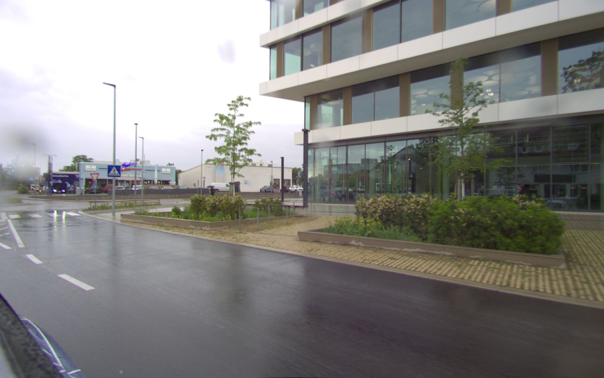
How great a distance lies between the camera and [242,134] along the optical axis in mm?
16424

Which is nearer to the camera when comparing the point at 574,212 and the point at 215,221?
the point at 215,221

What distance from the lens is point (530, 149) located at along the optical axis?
59.3 ft

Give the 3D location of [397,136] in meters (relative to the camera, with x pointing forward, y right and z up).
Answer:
(22.80, 7.30, 3.60)

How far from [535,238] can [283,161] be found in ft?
88.1

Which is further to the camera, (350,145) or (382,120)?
(350,145)

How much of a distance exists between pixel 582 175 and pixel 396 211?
47.3 metres

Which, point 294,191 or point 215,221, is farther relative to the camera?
point 294,191

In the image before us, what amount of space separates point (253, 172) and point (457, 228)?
2847 inches

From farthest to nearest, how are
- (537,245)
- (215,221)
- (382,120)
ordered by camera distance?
(382,120)
(215,221)
(537,245)

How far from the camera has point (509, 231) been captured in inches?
260

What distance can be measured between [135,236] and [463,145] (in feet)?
48.0

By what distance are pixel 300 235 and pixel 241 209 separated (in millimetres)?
5174

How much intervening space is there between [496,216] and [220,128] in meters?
13.8

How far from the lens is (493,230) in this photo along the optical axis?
6879 millimetres

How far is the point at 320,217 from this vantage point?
15.4m

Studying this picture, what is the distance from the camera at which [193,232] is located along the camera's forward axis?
11.2 meters

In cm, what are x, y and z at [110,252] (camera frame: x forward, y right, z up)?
(1985, -1182, -397)

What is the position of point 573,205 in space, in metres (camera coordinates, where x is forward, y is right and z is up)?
(17.04, 14.97, -0.95)

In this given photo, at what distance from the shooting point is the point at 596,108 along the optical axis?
1579cm

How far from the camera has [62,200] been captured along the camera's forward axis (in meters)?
47.5

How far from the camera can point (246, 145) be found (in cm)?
1792

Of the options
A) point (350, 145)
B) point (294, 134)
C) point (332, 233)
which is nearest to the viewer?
point (332, 233)
